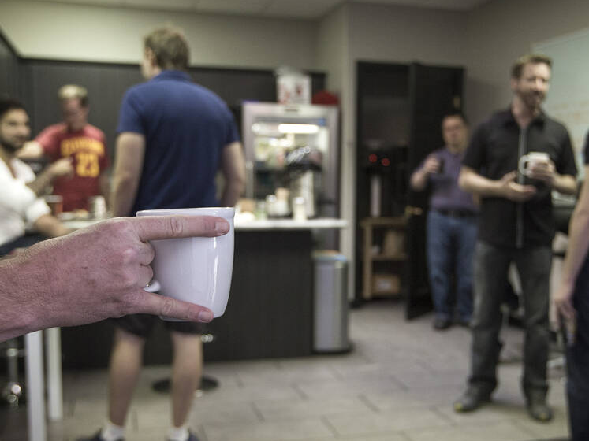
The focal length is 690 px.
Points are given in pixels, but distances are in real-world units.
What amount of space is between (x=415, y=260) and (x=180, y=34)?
12.3 feet

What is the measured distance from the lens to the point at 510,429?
123 inches

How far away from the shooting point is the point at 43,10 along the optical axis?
7025mm

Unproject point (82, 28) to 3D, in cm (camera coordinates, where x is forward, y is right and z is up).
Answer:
(710, -206, 187)

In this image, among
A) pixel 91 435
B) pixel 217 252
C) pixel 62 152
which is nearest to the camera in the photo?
pixel 217 252

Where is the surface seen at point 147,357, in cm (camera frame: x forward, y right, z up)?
(435, -91, -85)

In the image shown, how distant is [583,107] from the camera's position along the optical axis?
471cm

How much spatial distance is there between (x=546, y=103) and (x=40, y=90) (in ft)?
15.1

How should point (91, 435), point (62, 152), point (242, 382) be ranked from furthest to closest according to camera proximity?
point (62, 152) > point (242, 382) > point (91, 435)

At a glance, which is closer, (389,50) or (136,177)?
(136,177)

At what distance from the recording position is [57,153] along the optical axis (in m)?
5.54

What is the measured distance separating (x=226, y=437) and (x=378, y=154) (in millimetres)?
4054

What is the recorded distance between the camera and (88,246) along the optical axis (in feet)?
2.13

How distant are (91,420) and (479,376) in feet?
6.32

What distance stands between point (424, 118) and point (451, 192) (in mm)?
863

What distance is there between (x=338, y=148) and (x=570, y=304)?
435 centimetres

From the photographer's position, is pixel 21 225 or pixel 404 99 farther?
pixel 404 99

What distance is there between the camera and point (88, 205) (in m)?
5.52

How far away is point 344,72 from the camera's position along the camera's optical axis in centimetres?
655

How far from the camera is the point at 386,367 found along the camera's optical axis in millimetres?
4313

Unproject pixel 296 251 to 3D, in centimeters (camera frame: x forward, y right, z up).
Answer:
(448, 1, -20)

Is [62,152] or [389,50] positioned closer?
[62,152]

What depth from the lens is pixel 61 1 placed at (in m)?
7.01
